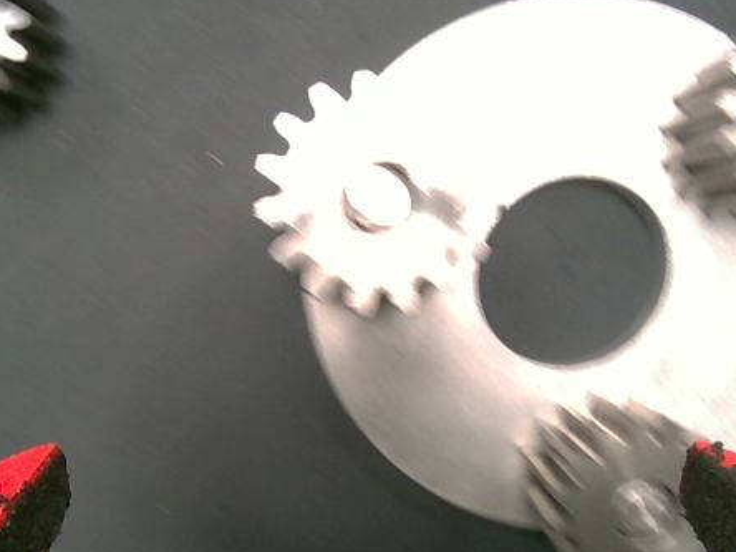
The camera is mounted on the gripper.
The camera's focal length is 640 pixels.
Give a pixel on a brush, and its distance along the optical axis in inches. No brush in view
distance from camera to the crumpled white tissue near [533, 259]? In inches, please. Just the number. Crumpled white tissue not visible
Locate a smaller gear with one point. [357, 216]
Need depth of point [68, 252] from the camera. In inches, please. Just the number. 7
